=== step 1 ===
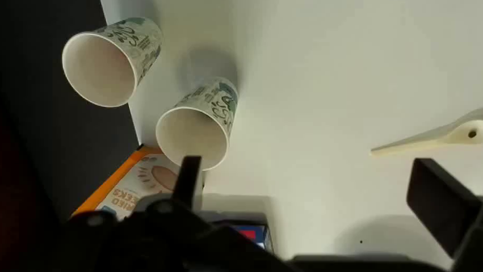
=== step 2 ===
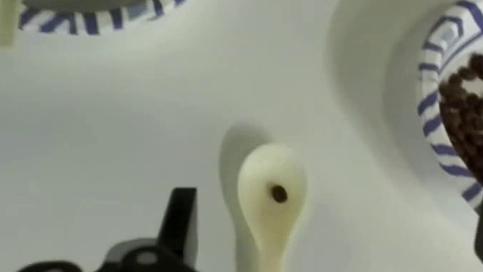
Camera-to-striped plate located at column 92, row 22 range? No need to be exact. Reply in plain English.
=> 24 cm from the camera.
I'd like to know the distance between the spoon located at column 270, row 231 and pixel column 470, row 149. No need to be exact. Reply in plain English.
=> About 13 cm.
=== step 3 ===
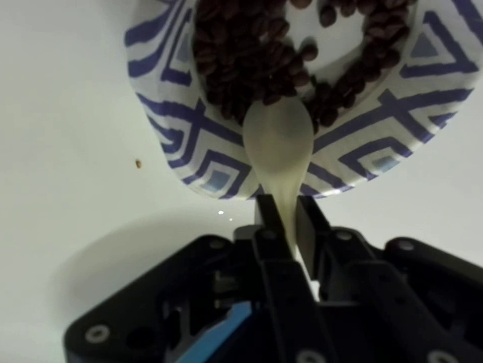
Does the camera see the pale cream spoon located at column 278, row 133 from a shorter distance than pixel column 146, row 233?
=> yes
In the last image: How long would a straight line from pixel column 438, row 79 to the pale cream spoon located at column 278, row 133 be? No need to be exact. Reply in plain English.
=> I get 7 cm.
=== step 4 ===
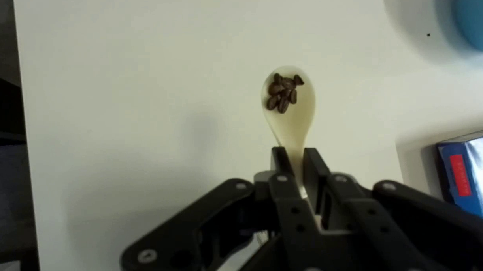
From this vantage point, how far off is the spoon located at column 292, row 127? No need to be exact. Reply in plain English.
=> Around 18 cm.
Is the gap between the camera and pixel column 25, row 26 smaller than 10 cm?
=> no
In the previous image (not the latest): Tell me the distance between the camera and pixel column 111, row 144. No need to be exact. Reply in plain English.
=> The camera is 19 cm from pixel column 111, row 144.
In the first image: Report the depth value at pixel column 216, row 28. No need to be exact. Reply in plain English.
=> About 49 cm from the camera.
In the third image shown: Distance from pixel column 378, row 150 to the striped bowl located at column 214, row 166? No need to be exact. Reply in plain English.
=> I get 8 cm.
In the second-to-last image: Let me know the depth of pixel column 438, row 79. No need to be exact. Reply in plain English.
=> Close to 17 cm.
